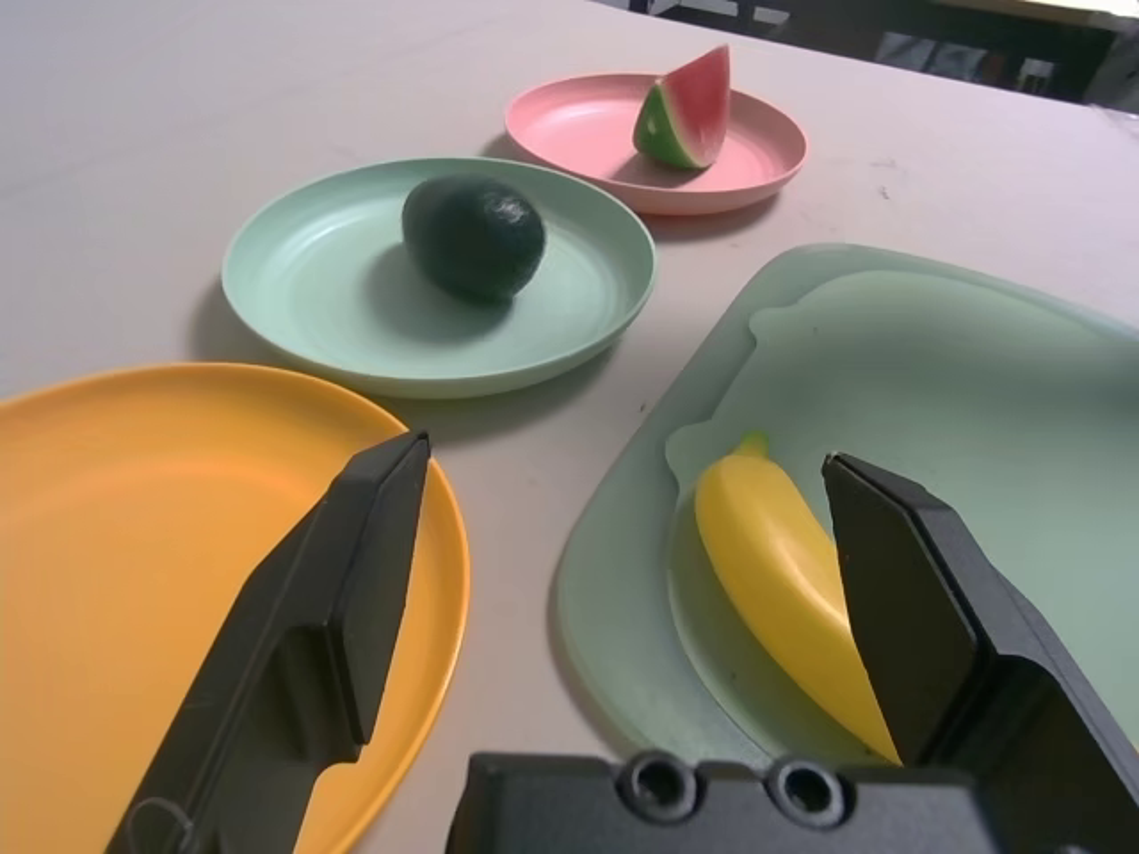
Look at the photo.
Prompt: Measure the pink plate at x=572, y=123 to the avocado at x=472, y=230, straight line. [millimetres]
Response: 233 millimetres

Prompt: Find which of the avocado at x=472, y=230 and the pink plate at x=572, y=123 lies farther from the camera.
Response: the pink plate

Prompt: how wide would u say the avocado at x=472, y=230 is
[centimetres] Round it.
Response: 7 centimetres

